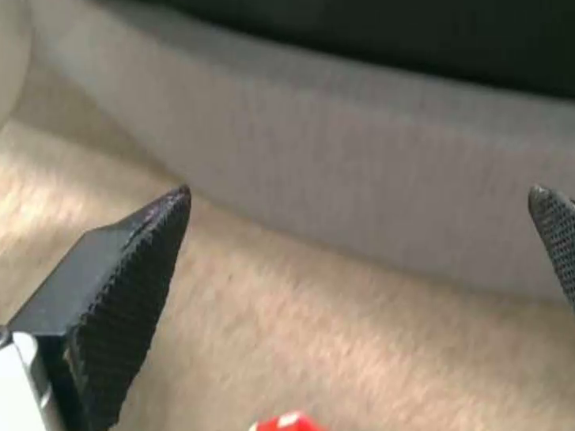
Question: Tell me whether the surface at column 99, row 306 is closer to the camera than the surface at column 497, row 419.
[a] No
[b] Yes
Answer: [b] Yes

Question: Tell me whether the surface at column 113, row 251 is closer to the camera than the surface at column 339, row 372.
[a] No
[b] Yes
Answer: [b] Yes

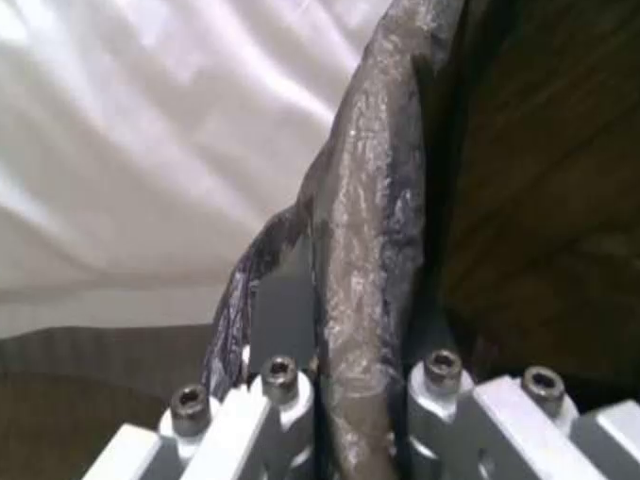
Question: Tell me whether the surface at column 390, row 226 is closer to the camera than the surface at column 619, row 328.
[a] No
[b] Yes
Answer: [b] Yes

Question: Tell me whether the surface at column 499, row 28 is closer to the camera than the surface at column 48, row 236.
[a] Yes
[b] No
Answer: [a] Yes

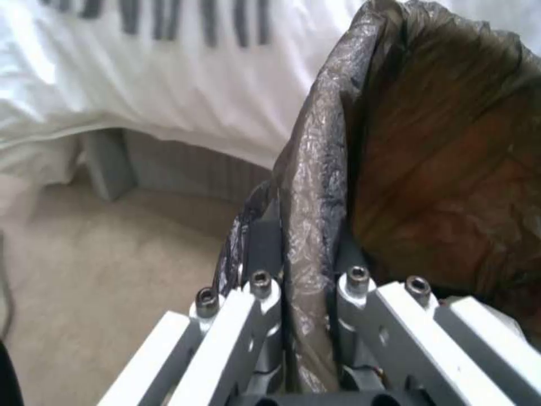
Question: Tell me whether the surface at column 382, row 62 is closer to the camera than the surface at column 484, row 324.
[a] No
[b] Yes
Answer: [a] No

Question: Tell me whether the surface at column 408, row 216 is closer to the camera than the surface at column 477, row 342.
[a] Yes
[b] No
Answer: [b] No

